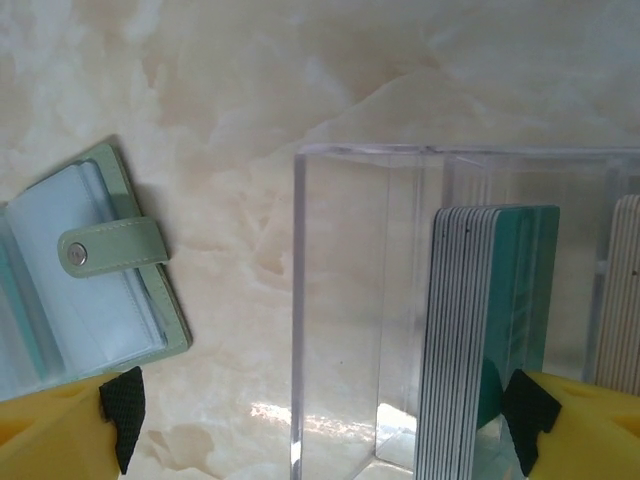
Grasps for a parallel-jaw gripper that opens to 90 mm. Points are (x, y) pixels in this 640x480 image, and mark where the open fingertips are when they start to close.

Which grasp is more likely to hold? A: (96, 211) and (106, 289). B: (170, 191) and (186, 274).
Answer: A

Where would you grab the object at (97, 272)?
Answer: [[107, 199], [127, 295]]

